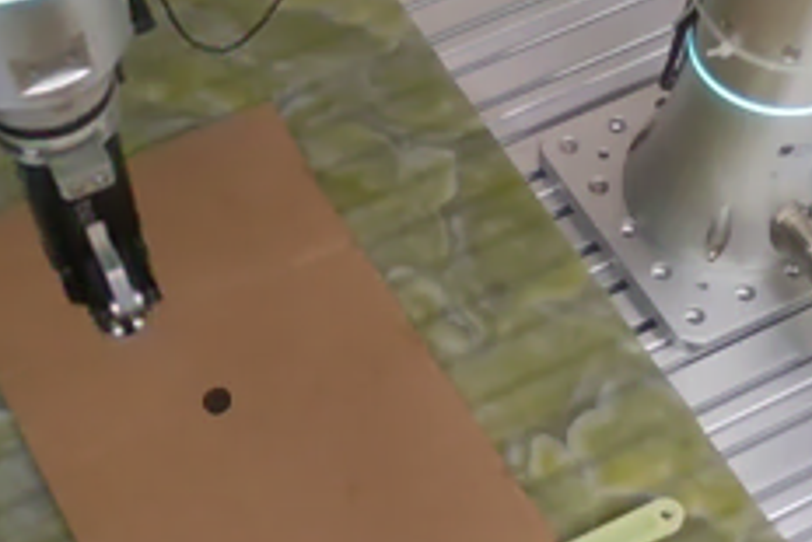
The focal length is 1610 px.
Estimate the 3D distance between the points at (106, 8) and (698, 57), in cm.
51.0
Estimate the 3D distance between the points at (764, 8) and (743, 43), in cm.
3.5
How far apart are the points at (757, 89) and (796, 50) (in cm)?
4.4
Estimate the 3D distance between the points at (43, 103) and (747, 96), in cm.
53.3
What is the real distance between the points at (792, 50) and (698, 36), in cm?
7.8
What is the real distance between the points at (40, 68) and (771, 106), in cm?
55.3
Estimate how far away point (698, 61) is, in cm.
110.1
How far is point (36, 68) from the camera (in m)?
0.722
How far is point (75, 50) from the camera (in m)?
0.725
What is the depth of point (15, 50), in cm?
71.0
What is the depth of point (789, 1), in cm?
100.5
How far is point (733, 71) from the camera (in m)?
1.074
